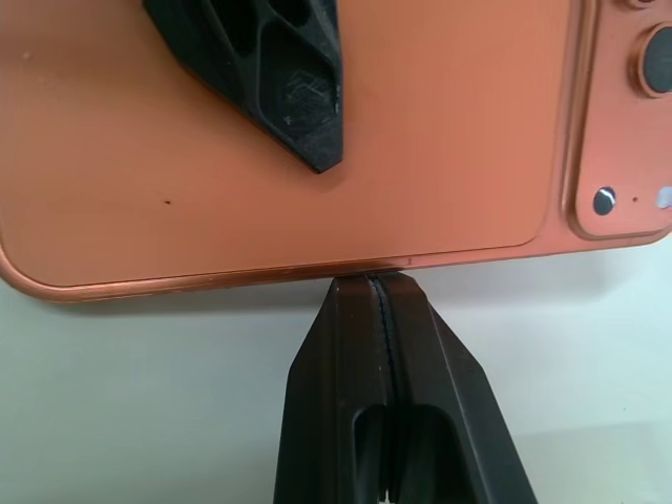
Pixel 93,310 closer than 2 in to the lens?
No

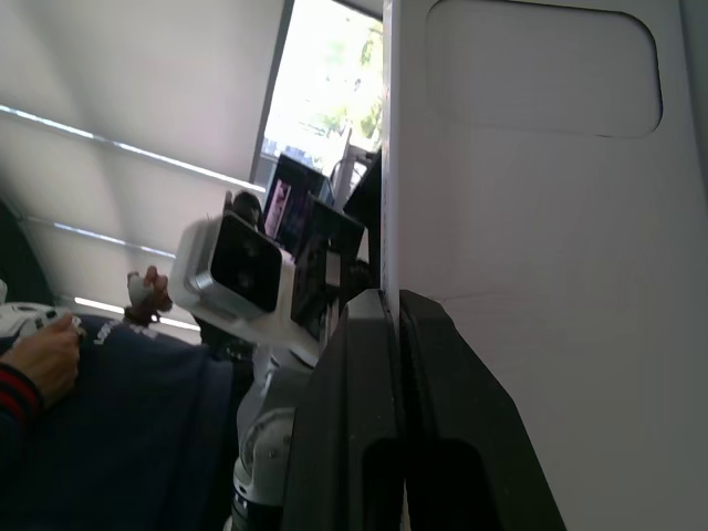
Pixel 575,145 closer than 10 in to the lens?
Yes

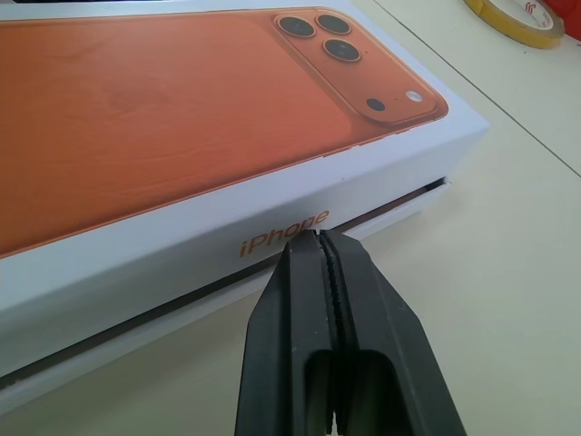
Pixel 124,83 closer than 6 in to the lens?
Yes

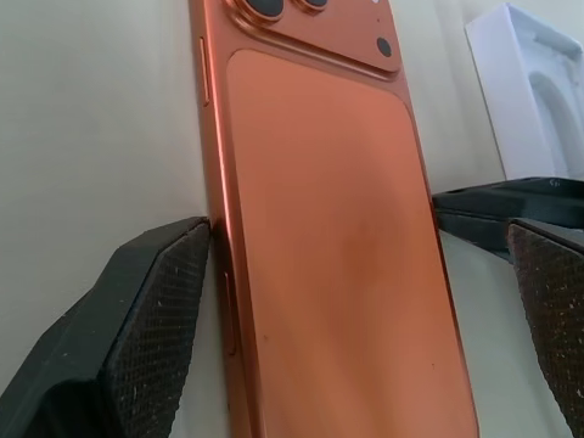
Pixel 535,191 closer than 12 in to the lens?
Yes

